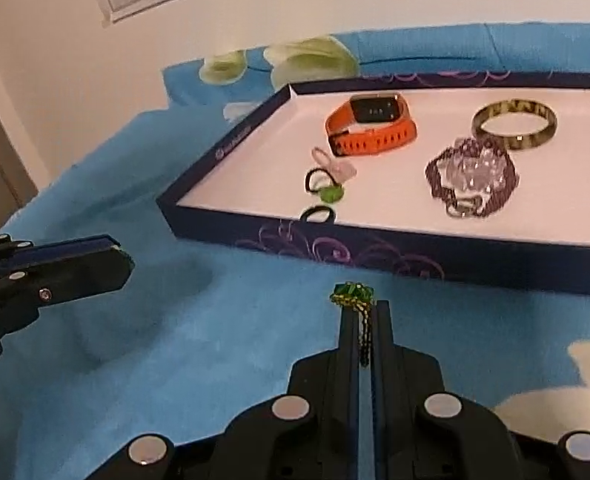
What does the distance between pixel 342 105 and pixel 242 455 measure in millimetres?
325

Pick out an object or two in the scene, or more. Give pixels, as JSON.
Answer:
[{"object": "green beaded cord", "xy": [355, 295]}]

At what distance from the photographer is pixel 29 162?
1.241m

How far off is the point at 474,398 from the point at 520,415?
20mm

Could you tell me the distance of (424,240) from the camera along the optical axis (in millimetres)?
199

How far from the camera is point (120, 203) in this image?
0.395 meters

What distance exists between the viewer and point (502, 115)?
306mm

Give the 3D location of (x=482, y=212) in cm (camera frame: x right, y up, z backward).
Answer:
(10.2, 1.4, -23.2)

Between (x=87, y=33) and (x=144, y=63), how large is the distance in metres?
0.172

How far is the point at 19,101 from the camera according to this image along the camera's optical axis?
110.3 centimetres

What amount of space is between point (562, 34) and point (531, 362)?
0.299 metres

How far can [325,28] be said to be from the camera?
462 millimetres

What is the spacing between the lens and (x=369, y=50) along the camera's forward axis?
427mm

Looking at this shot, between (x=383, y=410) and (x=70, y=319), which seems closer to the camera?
(x=383, y=410)

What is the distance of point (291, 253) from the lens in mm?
261

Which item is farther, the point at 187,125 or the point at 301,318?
the point at 187,125

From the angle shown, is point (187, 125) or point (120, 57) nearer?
point (187, 125)

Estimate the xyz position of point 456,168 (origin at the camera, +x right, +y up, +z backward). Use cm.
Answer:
(9.6, 4.2, -25.6)
